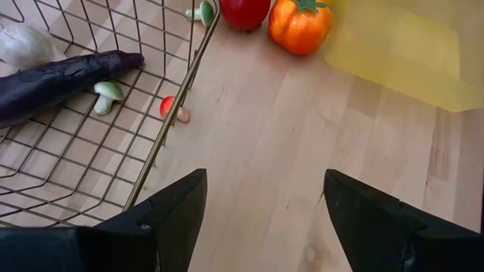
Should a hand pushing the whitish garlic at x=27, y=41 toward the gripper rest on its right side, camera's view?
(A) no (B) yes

(A)

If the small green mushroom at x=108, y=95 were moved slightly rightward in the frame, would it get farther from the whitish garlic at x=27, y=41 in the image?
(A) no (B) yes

(B)

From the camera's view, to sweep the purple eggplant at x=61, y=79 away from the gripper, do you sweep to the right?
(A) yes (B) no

(B)

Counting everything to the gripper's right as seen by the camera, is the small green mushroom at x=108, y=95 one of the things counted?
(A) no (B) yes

(A)

